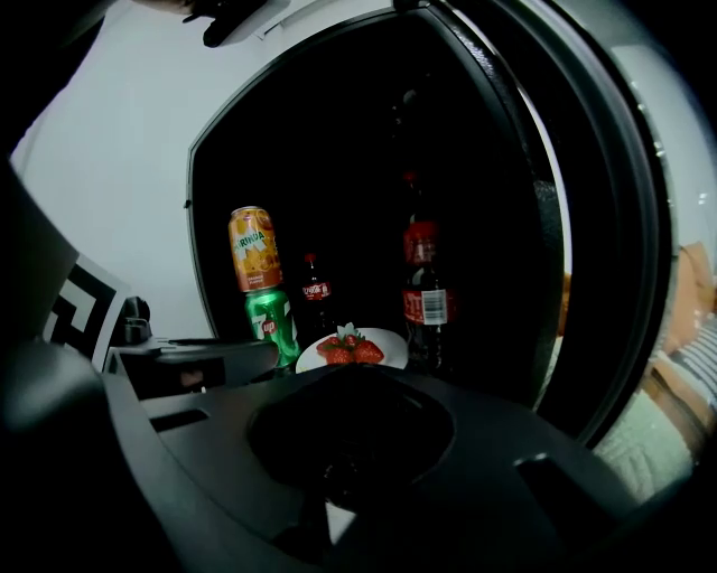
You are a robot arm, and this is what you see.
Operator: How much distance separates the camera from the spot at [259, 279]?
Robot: The camera is 7.6 inches from the spot at [259, 279].
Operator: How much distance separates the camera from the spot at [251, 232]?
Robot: The camera is 7.3 inches from the spot at [251, 232].
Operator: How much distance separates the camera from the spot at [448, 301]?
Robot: The camera is 5.2 inches from the spot at [448, 301].
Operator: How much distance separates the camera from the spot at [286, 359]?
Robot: The camera is 8.5 inches from the spot at [286, 359].
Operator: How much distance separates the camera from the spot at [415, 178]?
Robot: The camera is 7.5 inches from the spot at [415, 178].
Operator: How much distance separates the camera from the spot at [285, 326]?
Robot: The camera is 8.5 inches from the spot at [285, 326].
